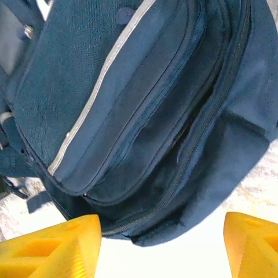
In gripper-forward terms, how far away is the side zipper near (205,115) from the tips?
Around 86 millimetres to go.
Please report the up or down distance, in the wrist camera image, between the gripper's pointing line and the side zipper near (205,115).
17 millimetres up.
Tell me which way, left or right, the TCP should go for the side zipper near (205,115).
Right, that's it.
